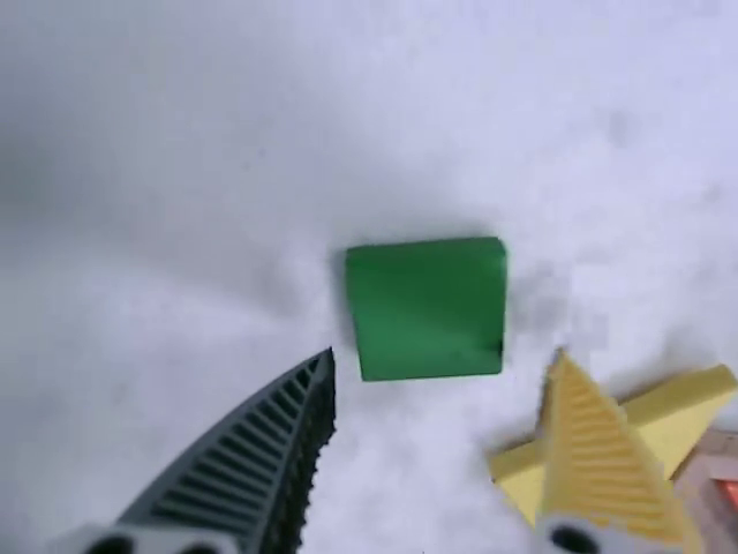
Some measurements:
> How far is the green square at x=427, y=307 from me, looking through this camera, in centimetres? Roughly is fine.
The green square at x=427, y=307 sits about 12 centimetres away.
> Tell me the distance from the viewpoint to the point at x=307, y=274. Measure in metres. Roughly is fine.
It's 0.13 metres away.
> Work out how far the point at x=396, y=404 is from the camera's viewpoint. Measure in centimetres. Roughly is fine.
15 centimetres or so.
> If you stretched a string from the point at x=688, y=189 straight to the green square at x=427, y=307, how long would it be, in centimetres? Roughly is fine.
Around 6 centimetres, point to point.
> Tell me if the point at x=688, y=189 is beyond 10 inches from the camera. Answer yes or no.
no
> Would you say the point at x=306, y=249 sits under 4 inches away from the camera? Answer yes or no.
no
